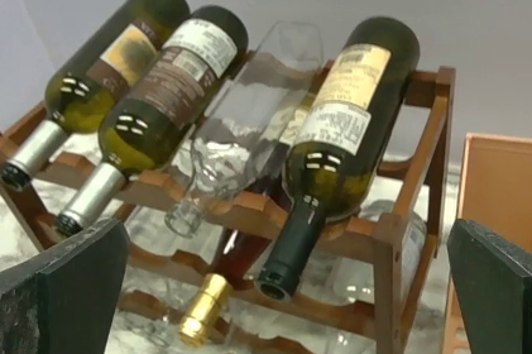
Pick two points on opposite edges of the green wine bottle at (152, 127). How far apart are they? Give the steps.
Real size ≈ 6.6 cm
Opposite edges: (119, 103), (178, 147)
Size in the image = √((178 − 119)² + (147 − 103)²) = 74 px
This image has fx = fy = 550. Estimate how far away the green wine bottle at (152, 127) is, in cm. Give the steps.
Distance from the camera = focal length × real size ÷ size in the image = 550 × 6.6 ÷ 74 = 49.1 cm
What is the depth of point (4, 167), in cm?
50.4
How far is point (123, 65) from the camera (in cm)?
57.3
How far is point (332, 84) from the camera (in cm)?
47.9
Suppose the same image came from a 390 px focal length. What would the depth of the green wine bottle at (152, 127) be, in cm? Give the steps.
Distance from the camera = focal length × real size ÷ size in the image = 390 × 6.6 ÷ 74 = 34.8 cm
